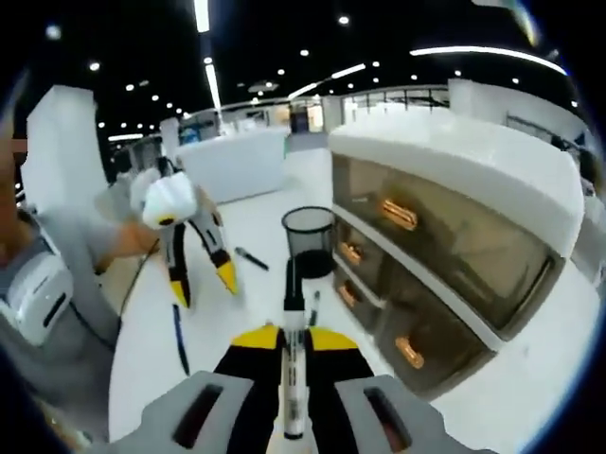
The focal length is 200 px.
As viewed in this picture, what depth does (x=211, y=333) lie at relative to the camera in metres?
0.249

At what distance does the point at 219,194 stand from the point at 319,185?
1.259 feet

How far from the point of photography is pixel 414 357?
4.87 inches

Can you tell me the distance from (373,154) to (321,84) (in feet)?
19.296

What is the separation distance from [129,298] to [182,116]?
6.550 meters

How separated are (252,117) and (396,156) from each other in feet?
20.683

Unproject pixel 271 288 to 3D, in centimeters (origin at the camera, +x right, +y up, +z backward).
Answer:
(-4.3, -9.1, -32.4)

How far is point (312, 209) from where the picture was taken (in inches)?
13.92

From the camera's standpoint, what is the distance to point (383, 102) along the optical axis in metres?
4.203

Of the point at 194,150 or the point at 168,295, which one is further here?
the point at 194,150

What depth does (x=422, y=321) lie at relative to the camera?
0.407 ft

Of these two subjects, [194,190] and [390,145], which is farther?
[194,190]

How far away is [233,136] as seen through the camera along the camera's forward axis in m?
0.573

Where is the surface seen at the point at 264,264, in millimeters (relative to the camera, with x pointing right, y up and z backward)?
(-61, -56, -371)

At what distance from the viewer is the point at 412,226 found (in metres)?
0.118

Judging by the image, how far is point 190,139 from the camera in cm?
508.0

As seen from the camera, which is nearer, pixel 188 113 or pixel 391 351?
pixel 391 351
